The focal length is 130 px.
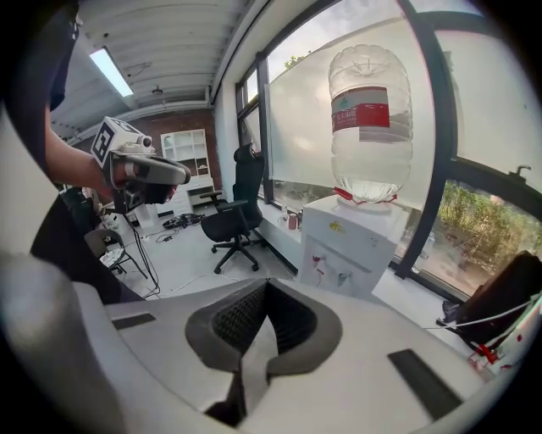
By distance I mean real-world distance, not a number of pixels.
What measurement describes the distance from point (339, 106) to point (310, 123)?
0.931 m

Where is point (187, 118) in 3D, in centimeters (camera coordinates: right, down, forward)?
(-205.4, -234.8, 237.3)

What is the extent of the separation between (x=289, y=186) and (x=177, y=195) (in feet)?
8.117

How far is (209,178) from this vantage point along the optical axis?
112.56 inches

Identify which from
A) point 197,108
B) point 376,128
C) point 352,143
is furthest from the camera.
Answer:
point 197,108

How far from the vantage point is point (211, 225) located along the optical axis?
1.143 meters

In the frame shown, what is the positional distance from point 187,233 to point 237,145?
1.901m

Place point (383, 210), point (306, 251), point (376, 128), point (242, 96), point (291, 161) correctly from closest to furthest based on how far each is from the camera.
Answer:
point (376, 128) < point (383, 210) < point (306, 251) < point (291, 161) < point (242, 96)

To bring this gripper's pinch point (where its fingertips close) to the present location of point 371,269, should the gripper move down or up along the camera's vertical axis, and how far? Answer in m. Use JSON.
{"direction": "down", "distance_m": 0.090}

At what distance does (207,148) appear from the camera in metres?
2.829

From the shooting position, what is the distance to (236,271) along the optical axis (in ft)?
3.895

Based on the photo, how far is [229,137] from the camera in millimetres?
2212

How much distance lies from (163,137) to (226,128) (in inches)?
63.12

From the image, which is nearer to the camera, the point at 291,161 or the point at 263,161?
the point at 263,161

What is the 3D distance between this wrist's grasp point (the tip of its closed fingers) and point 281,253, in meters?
1.265

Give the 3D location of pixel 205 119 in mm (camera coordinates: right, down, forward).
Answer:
(-1674, -2387, 2613)

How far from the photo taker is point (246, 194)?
4.069ft

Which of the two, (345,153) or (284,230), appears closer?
(345,153)

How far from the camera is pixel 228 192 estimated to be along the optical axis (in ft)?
9.613

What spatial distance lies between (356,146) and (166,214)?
12.306 ft

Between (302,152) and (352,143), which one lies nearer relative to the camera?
(352,143)

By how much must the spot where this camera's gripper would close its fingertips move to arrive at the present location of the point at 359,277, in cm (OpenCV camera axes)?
(26.3, 13.2, 19.8)

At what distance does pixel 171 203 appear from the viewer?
242.1 centimetres

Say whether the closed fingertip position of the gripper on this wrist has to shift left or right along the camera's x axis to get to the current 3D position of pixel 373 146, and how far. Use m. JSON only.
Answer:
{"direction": "right", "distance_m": 0.250}

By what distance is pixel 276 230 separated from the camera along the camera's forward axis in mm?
1279

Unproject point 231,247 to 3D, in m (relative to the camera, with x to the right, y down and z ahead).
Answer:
(-0.434, 0.367, 1.345)

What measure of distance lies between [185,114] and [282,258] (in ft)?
12.469
